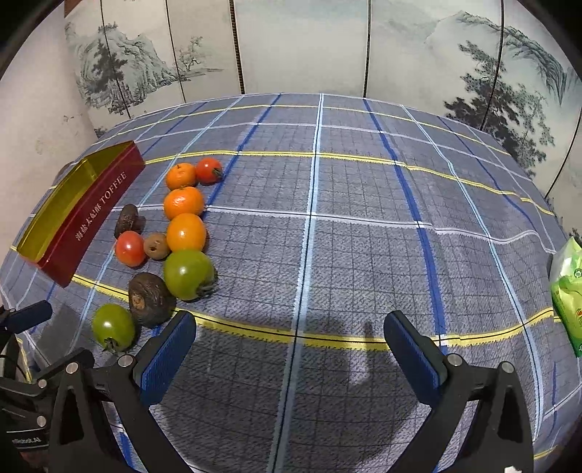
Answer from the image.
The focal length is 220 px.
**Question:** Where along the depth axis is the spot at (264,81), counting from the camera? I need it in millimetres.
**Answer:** 720 millimetres

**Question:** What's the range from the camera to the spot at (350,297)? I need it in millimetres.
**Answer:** 153 millimetres

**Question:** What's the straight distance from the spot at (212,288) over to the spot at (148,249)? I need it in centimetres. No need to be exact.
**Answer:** 7 centimetres

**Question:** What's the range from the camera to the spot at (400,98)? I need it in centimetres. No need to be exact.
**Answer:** 64 centimetres

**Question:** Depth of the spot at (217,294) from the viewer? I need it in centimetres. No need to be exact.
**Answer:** 16 centimetres

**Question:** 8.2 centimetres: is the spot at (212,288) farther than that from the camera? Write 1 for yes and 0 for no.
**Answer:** 1

